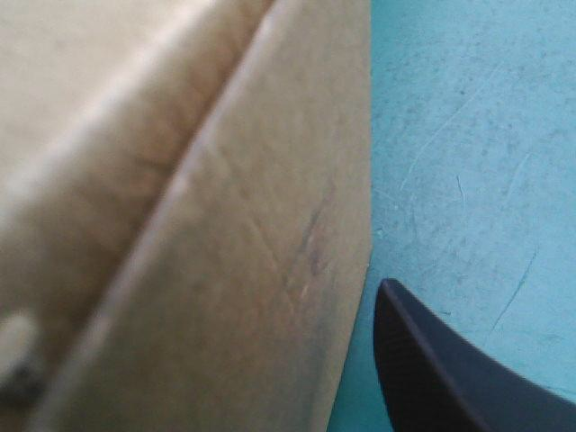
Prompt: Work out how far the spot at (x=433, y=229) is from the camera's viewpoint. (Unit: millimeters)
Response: 227mm

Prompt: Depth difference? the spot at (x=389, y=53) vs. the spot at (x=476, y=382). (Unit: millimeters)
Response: 197mm

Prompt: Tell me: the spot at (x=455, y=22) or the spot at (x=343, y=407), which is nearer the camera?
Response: the spot at (x=343, y=407)

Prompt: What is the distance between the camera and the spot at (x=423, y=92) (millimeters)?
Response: 256mm

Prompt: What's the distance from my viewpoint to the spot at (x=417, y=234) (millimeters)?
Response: 228mm

